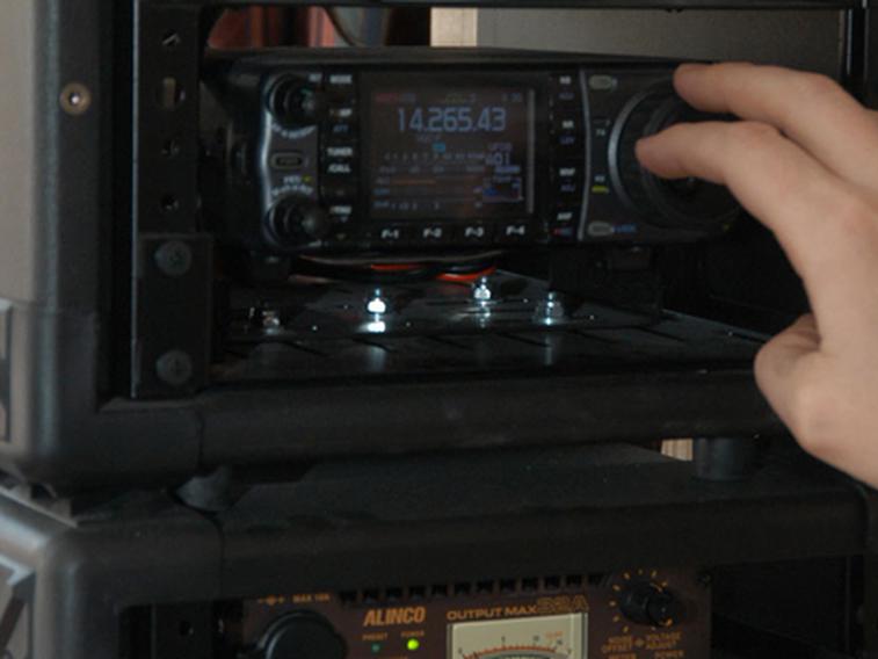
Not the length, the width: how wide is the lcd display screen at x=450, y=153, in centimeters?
5.0 centimeters

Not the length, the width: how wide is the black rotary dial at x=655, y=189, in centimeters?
4.6 centimeters

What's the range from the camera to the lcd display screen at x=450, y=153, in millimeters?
869 millimeters

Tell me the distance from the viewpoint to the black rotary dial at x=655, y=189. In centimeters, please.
88.5 centimeters

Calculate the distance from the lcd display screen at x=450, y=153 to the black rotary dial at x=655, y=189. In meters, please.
0.065 meters

